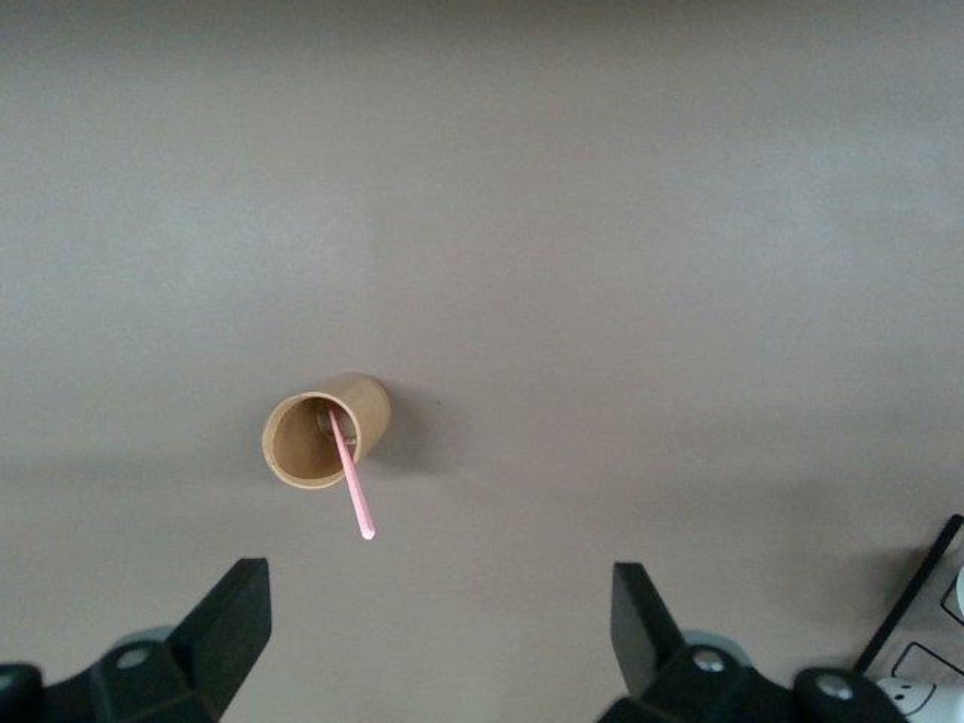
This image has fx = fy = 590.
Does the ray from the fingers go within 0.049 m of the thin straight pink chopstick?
No.

